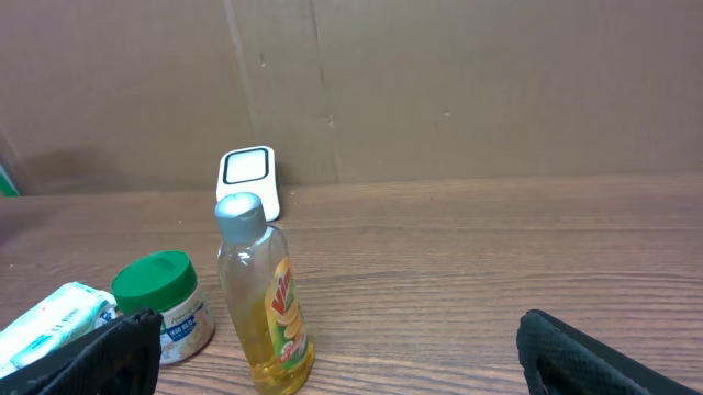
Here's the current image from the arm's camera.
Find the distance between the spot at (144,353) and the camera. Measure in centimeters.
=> Estimated at 8.7 cm.
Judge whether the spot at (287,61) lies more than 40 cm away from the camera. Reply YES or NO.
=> YES.
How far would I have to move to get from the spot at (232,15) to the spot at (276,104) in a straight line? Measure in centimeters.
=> Just about 15.4 cm.
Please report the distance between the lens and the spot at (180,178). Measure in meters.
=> I'd say 0.737 m.
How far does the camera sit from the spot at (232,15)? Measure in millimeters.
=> Maybe 571 mm.
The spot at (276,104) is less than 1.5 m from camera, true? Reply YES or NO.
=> YES.
